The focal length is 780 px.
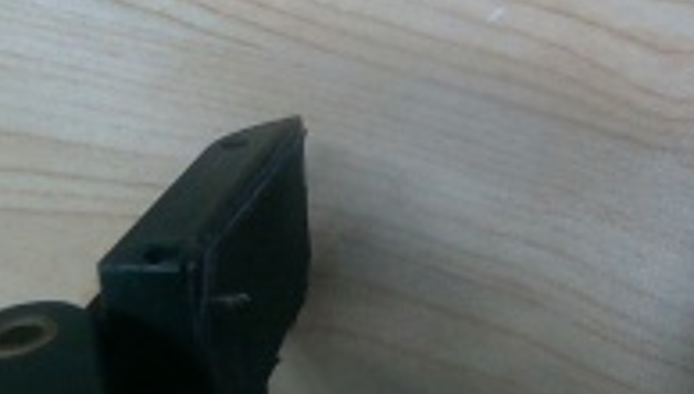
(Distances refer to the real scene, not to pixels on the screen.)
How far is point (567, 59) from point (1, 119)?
89mm

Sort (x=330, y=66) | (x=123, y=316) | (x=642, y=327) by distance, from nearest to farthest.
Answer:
(x=123, y=316), (x=642, y=327), (x=330, y=66)

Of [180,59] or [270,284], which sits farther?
[180,59]

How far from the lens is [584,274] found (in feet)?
0.347

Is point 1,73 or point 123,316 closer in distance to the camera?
point 123,316

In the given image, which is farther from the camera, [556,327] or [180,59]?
[180,59]

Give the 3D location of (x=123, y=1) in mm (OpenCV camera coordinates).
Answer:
(-37, -33, 136)

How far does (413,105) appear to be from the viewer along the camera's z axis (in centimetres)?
12.0

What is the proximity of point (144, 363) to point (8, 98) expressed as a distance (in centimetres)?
7.7

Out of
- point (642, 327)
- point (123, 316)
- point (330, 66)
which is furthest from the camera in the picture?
point (330, 66)

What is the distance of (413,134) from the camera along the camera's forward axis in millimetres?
118

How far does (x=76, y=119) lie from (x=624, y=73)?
8.6 centimetres

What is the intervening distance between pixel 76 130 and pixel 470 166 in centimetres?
6.1

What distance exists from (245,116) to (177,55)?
1.7 centimetres

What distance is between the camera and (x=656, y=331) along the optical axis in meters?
0.101

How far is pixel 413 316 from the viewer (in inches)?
4.23

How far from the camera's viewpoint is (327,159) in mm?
119

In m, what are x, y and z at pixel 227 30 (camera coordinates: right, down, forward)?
(-0.019, -0.028, 0.131)

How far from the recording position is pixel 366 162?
118 mm

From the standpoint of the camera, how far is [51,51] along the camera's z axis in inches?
5.26

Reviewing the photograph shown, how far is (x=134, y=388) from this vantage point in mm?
71

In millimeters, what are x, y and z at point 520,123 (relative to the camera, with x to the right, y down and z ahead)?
(27, -11, 116)
